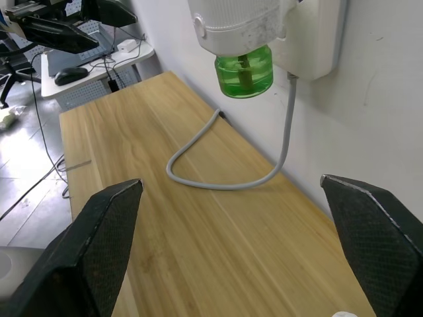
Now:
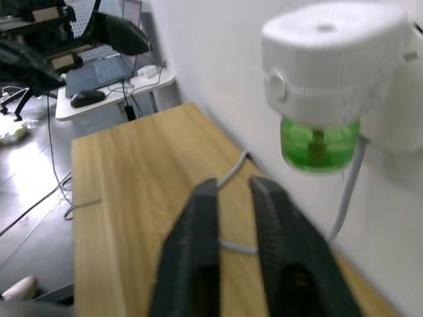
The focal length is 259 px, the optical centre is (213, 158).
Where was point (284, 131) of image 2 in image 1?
[220, 67]
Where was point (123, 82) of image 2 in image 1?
[104, 58]
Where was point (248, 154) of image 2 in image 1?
[220, 113]
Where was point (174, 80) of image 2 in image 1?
[154, 53]
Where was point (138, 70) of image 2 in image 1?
[118, 45]
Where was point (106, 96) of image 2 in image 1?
[89, 72]
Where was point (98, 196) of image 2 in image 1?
[88, 158]
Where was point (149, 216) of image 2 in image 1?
[133, 170]
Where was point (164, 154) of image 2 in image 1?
[145, 118]
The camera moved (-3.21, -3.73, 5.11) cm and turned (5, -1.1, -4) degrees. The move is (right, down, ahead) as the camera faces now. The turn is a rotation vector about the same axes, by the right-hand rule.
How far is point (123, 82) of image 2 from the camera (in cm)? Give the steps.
Match in image 1: (104, 58)
Lens distortion: small
With the camera's turn undone = (104, 58) rotated by (-5, 1.1, 4) degrees = (119, 77)
Disparity in y = 77 - 82 = -5 px, too small to triangulate
Depth ≈ 88.6 cm
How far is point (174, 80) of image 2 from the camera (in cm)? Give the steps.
Match in image 1: (154, 53)
Lens distortion: small
With the camera's turn undone = (154, 53) rotated by (-5, 1.1, 4) degrees = (167, 75)
Disparity in x = 167 - 174 = -7 px, too small to triangulate
Depth ≈ 86.7 cm
